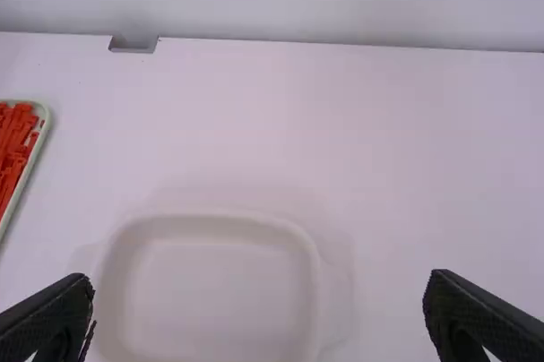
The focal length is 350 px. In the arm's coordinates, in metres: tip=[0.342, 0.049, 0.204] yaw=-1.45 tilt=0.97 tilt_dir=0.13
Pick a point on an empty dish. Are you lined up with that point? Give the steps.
Empty dish: pixel (213, 288)
Going straight down, the gripper lands at: (267, 339)
Error right in the picture: about -0.049 m
Error up in the picture: about 0.042 m
Picture right, in the arm's axes = (cos(yaw), sin(yaw)) = (cos(-1.45), sin(-1.45)) = (0.121, -0.993)
Picture up, in the arm's axes = (-sin(yaw), cos(yaw)) = (0.993, 0.121)
Move = error right * picture right + error up * picture up = -0.049 * (0.121, -0.993) + 0.042 * (0.993, 0.121) = (0.036, 0.054) m
Goal = tip + move = (0.342, 0.049) + (0.036, 0.054) = (0.378, 0.103) m
Distance to move = sqrt(0.036^2 + 0.054^2) = 0.065 m
Lined up (within 0.02 m)? 0.065 >= 0.02, so no
